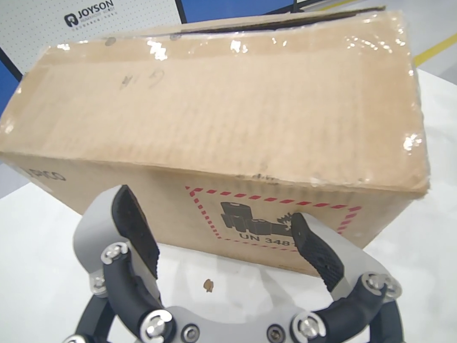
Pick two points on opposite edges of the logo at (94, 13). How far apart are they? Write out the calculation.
Physical size ≈ 41.1 cm
Edge pixels: (66, 24), (114, 6)
Apparent size = √((114 − 66)² + (24 − 6)²) = 51 px
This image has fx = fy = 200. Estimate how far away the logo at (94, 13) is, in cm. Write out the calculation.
Distance from the camera = focal length × physical size ÷ apparent size = 200 × 41.1 ÷ 51 = 161.2 cm
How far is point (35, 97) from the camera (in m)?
0.152
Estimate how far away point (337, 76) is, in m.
0.108
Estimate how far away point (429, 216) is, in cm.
23.2
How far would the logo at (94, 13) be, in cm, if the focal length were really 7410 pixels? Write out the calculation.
Distance from the camera = focal length × physical size ÷ apparent size = 7410 × 41.1 ÷ 51 = 5971.6 cm
